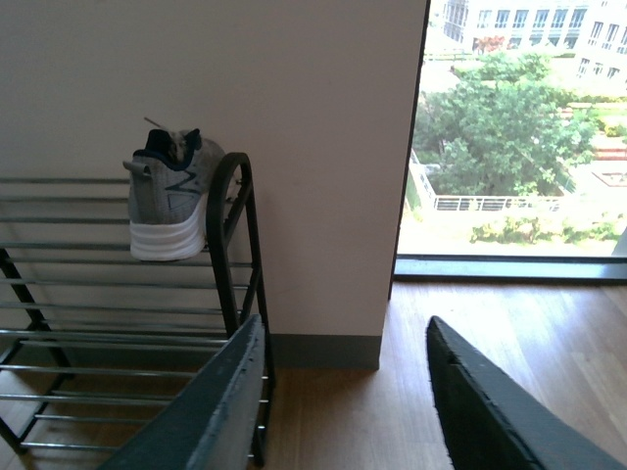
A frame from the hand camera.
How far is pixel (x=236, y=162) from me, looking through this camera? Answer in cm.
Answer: Around 50.8cm.
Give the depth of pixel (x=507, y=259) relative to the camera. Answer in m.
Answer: It's roughly 1.234m from the lens.
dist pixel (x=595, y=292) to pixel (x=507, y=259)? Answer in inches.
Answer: That's roughly 10.0in.
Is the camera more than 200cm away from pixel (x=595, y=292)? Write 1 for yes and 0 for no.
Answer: 0
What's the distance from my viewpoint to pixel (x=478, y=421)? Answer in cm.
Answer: Depth: 7.2cm.
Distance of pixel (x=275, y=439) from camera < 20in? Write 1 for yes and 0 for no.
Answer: 0
